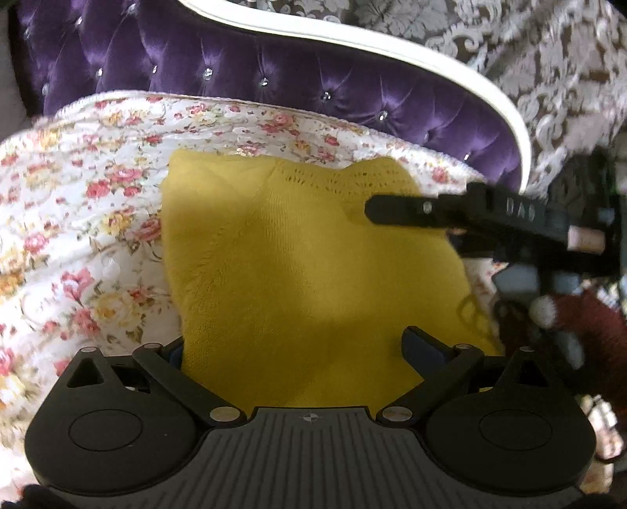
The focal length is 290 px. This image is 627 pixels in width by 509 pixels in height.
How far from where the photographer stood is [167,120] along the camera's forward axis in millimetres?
298

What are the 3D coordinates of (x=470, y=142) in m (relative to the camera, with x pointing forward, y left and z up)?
(0.436, -0.292, 0.216)

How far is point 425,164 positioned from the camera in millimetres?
408

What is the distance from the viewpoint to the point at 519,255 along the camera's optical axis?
5.87 inches

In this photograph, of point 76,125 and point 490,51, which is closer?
point 76,125

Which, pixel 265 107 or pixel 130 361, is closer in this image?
pixel 130 361

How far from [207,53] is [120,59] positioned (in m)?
0.144

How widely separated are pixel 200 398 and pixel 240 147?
0.871 ft

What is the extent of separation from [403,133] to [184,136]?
334 mm

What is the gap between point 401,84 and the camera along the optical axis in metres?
0.383

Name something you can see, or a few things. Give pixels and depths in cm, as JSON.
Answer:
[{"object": "purple headboard", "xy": [243, 74], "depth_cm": 37.1}]

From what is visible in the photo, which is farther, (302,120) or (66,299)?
(302,120)

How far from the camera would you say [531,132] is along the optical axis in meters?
0.464

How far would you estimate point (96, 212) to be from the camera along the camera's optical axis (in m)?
0.172

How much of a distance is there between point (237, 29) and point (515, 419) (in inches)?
20.16

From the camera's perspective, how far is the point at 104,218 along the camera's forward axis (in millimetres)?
171

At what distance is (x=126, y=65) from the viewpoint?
0.310 m

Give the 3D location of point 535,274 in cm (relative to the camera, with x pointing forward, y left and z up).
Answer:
(14.9, -14.9, -0.8)
